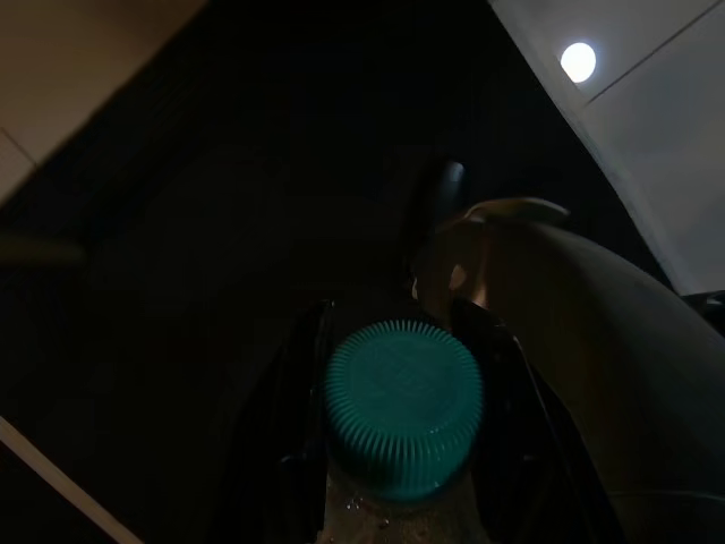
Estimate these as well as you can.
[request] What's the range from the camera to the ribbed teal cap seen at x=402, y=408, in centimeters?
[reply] 7.4 cm
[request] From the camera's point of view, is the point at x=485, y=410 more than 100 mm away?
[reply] no
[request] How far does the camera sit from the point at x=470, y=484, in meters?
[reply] 0.083 m
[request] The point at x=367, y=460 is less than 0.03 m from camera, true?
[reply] no
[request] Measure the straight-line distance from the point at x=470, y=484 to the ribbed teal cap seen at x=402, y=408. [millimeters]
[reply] 23 mm
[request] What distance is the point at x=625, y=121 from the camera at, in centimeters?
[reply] 60.4 cm
